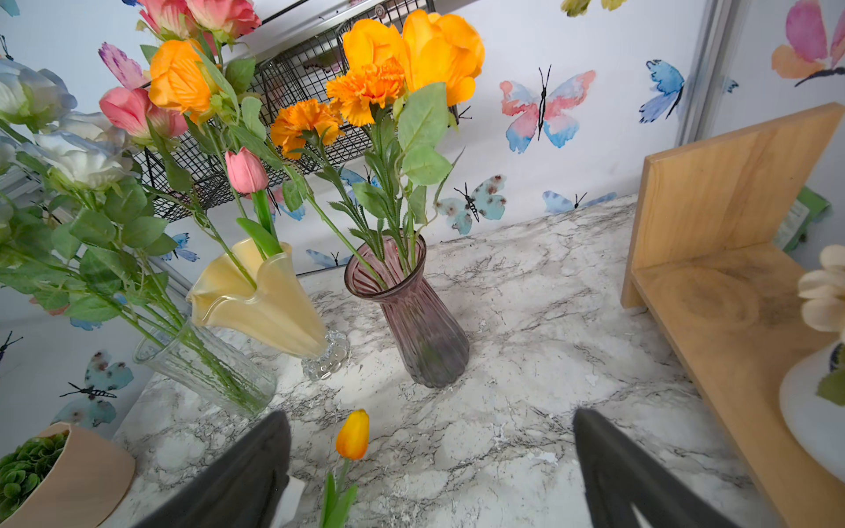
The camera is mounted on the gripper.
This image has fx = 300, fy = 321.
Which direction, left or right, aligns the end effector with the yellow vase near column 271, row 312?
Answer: left
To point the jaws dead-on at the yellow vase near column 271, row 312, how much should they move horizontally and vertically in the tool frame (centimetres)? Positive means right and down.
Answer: -20, 14
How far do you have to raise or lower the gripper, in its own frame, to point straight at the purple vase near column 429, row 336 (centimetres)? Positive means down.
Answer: 16
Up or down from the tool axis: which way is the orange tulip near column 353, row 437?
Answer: down
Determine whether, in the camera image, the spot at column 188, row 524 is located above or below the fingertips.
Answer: Below
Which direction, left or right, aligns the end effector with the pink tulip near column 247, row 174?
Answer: left
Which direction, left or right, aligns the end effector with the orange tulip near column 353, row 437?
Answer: left
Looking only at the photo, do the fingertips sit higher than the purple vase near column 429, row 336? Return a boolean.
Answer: False
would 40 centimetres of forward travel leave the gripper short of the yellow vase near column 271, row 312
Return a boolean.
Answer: False
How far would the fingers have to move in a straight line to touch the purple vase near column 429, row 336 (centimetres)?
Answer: 28
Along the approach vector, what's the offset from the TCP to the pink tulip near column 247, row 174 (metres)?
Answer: 0.26
